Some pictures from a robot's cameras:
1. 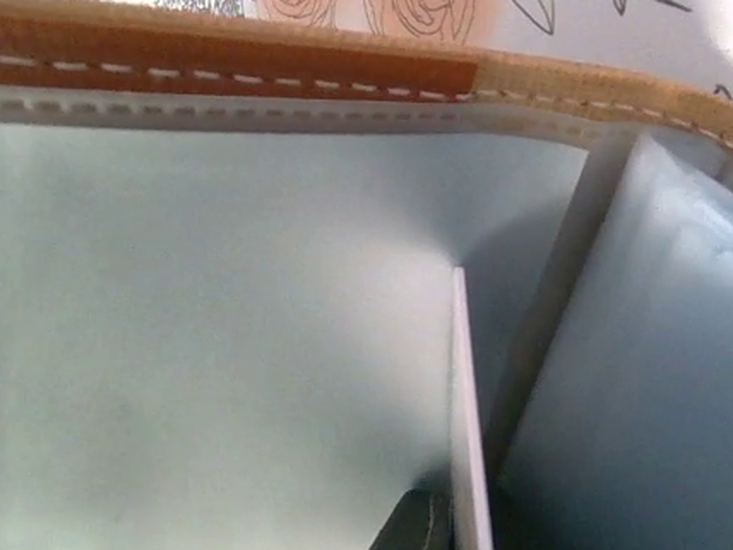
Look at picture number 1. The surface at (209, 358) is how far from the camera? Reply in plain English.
The camera is 2.9 inches from the surface at (209, 358).
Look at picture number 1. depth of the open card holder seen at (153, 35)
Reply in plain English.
2.2 inches from the camera.
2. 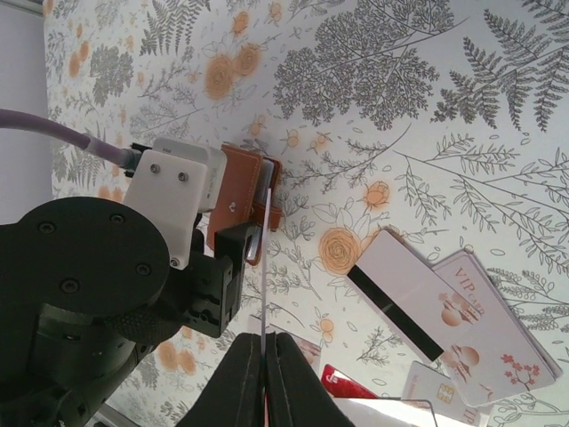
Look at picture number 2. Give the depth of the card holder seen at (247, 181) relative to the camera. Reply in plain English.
I'd estimate 12.5 inches.
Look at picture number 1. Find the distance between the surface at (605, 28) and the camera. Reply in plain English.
About 3.1 inches.
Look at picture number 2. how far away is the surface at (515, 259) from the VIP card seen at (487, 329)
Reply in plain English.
About 1.9 inches apart.
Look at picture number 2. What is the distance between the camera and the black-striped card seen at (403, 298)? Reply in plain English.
Estimated at 11.1 inches.
